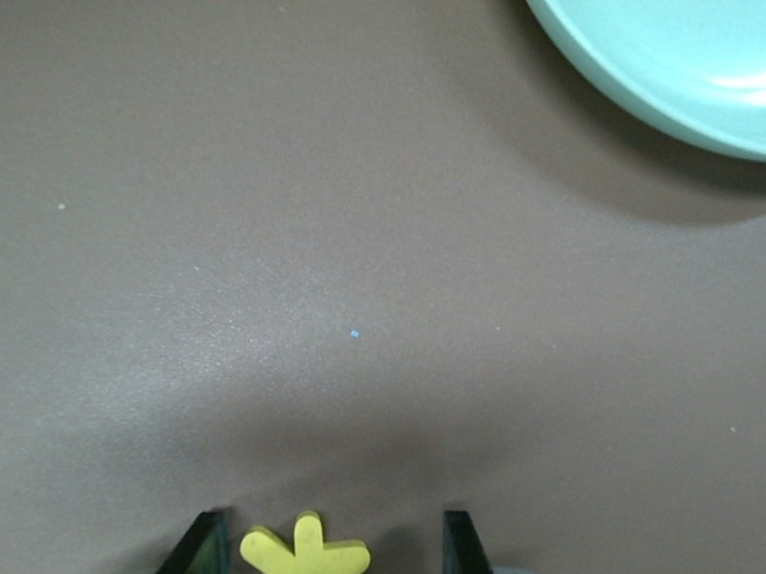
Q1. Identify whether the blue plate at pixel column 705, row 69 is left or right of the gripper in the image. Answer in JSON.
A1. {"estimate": "right"}

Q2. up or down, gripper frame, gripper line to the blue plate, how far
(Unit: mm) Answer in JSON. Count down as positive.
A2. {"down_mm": -154}

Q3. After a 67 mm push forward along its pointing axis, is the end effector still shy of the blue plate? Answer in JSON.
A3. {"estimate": false}

